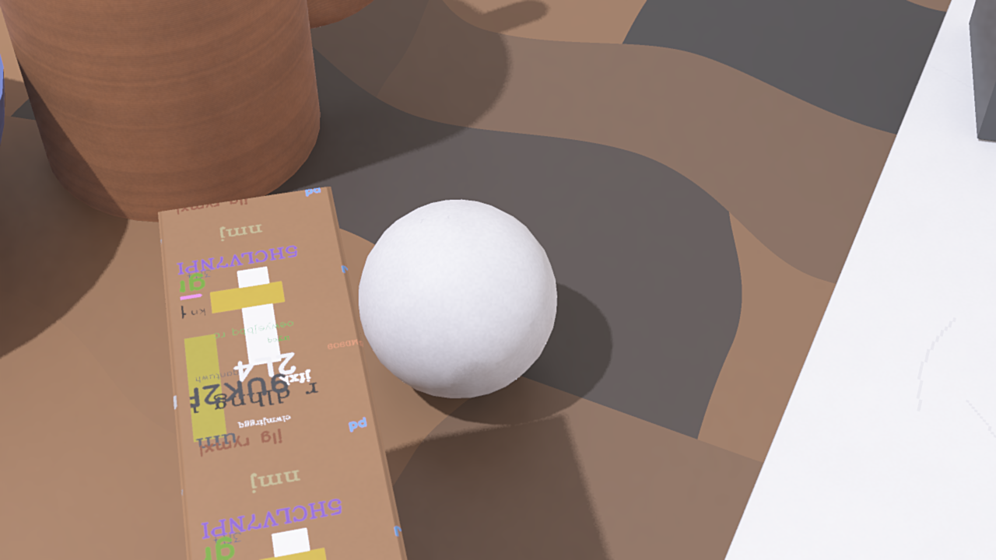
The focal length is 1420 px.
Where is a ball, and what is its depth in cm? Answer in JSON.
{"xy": [457, 299], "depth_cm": 28.7}
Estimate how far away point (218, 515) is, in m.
0.20
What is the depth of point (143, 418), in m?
0.31
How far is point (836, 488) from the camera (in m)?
0.30
